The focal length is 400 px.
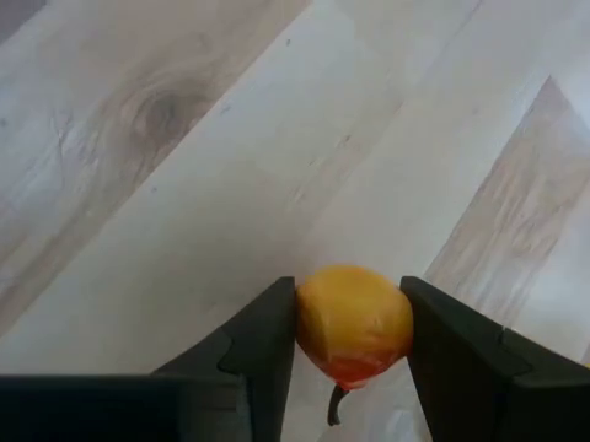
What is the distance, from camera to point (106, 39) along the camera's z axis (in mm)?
105

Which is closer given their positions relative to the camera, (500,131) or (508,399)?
(508,399)

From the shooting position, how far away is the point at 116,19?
106 mm

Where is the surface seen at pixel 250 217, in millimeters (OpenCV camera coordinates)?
(-13, -1, 117)

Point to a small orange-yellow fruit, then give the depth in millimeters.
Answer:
(352, 322), 87 millimeters

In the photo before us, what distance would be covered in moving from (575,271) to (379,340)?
0.127 metres

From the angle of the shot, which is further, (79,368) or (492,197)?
(492,197)

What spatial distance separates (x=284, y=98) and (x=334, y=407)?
0.318ft

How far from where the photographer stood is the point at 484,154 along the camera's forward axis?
0.147 meters

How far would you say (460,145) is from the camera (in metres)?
0.143

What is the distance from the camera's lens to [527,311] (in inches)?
6.02

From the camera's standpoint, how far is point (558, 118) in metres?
0.161

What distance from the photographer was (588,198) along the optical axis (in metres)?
0.166

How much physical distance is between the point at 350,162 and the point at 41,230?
87mm

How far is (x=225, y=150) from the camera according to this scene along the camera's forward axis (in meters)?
0.114

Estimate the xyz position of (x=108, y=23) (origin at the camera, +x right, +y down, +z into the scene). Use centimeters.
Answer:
(-4.8, -5.1, 10.5)

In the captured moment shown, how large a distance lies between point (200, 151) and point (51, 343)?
2.39 inches

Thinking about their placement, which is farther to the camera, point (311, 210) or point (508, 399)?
point (311, 210)
